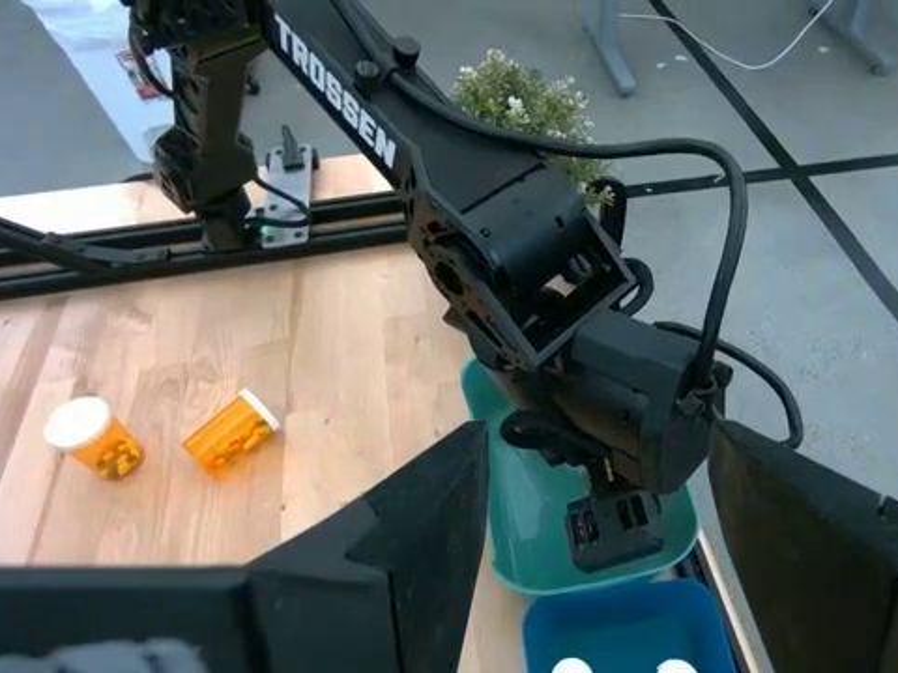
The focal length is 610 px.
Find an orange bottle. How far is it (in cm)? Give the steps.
Pixel: (244, 423)
Edges: (198, 464), (264, 405)
Span in the image = √((264 - 198)² + (464 - 405)²) = 89 px
True span ≈ 6.9 cm
Distance from the camera = focal length · true span / span in the image = 610 · 6.9 / 89 = 47.3 cm
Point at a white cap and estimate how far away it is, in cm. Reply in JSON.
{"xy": [81, 417], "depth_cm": 47.0}
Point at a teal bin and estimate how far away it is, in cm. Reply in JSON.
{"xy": [534, 488], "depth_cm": 50.3}
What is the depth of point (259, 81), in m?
2.536
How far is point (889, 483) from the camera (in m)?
1.408
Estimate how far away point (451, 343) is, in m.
0.604
